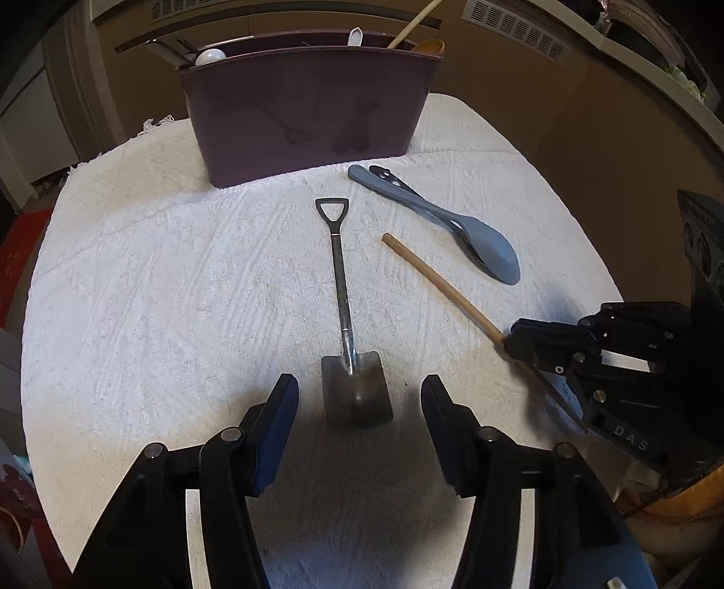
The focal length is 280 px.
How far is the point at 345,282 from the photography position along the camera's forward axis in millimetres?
164

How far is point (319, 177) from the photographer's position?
7.86 inches

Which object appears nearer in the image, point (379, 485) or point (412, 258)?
point (379, 485)

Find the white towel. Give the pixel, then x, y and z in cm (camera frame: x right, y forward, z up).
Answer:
[158, 295], at (-12.6, 14.1, 0.8)

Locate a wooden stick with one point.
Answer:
(412, 25)

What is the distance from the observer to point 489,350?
160mm

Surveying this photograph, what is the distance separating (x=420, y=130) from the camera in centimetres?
25.8

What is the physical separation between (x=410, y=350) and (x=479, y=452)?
0.09 metres

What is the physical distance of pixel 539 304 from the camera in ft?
0.60

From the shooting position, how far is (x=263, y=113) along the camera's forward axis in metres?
0.14

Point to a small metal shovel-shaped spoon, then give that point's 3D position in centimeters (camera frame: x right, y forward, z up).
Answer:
(340,290), at (-1.2, 16.2, 1.0)

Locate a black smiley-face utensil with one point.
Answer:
(391,177)

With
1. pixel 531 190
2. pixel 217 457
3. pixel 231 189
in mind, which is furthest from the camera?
pixel 531 190

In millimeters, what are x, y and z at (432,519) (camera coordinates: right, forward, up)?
(38, 113, -112)

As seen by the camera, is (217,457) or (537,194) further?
(537,194)

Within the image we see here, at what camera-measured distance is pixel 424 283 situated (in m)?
0.17

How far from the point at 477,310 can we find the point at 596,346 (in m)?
0.08

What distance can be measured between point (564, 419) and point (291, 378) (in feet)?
0.60

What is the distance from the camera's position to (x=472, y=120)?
30.2 cm

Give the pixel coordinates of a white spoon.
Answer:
(210, 55)

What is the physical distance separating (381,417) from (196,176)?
0.23 meters

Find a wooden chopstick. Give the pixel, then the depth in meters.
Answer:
(434, 281), 0.173 meters

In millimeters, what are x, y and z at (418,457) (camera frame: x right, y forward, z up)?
(30, 128, -77)
